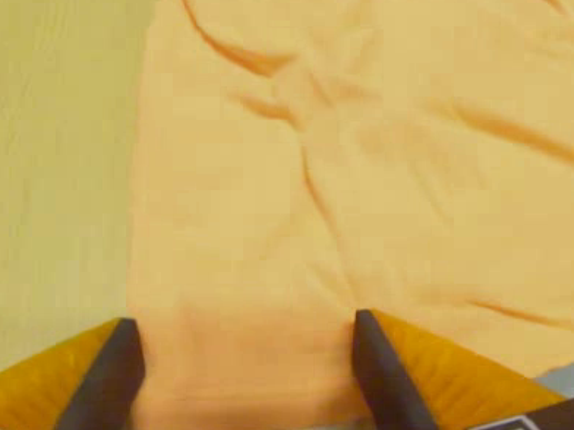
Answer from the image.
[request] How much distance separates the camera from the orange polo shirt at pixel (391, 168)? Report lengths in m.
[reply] 0.215 m
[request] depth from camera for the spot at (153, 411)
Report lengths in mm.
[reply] 147 mm
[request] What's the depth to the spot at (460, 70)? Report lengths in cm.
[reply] 25.7 cm
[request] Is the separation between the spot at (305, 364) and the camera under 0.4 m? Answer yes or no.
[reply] yes
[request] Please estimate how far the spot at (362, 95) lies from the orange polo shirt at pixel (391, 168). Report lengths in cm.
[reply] 5.4 cm
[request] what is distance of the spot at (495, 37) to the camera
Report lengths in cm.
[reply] 28.1 cm
